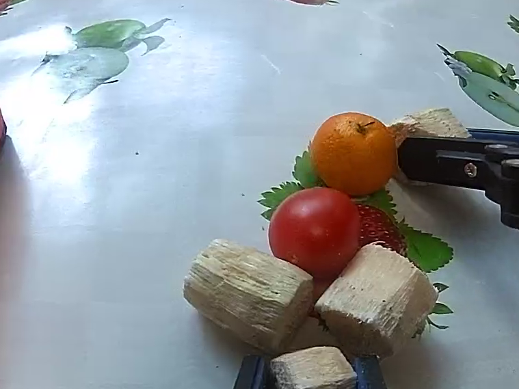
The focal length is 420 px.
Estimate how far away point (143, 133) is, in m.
0.178
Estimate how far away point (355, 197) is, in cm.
18.0
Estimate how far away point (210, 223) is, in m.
0.159
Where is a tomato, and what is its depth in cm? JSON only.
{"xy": [315, 225], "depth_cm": 13.5}
